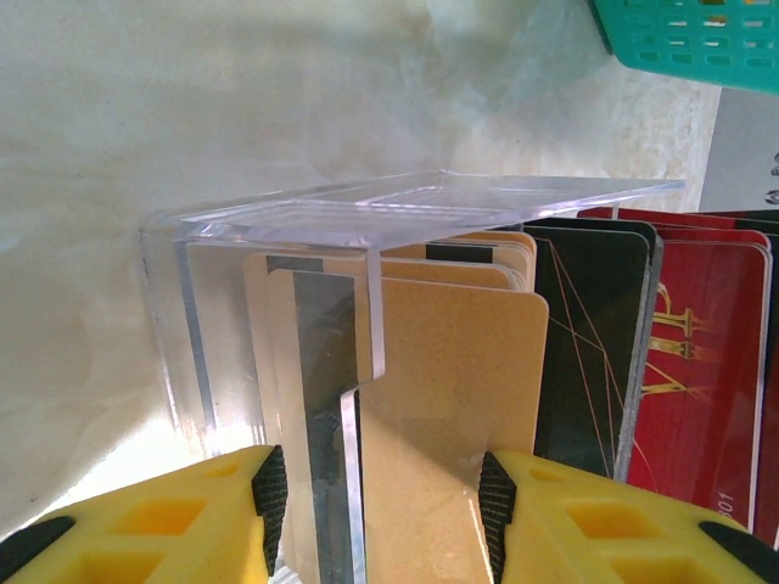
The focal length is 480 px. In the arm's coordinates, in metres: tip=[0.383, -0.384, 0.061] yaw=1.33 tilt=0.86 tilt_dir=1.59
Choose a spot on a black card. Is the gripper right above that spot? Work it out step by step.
Black card: pixel (590, 353)
Spot straight below the gripper: (385, 470)
Offset right in the image ≈ 0.037 m
Offset up in the image ≈ 0.020 m
Image right, in the arm's axes = (cos(yaw), sin(yaw)) = (cos(1.33), sin(1.33)) = (0.238, 0.971)
Image up, in the arm's axes = (-sin(yaw), cos(yaw)) = (-0.971, 0.238)
Move = offset right × image right + offset up × image up = 0.037 × (0.238, 0.971) + 0.020 × (-0.971, 0.238) = (-0.011, 0.041) m
New position = tip + move = (0.383, -0.384) + (-0.011, 0.041) = (0.372, -0.343) m
Length of the move = √((-0.011)² + 0.041²) = 0.042 m
Lined up (within 0.02 m)? 0.042 ≥ 0.02, so no
